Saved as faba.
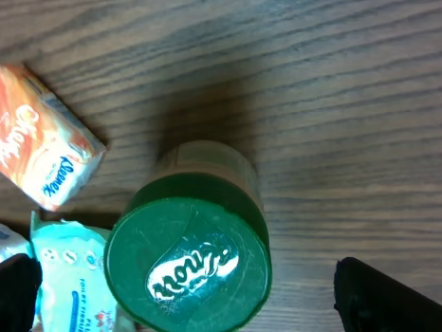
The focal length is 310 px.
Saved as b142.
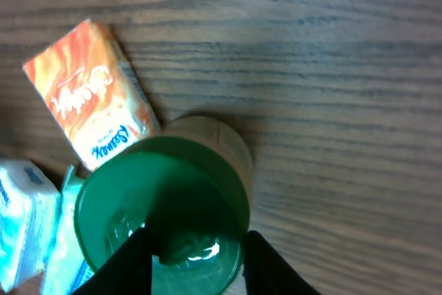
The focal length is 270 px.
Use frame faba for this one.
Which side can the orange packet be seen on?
left
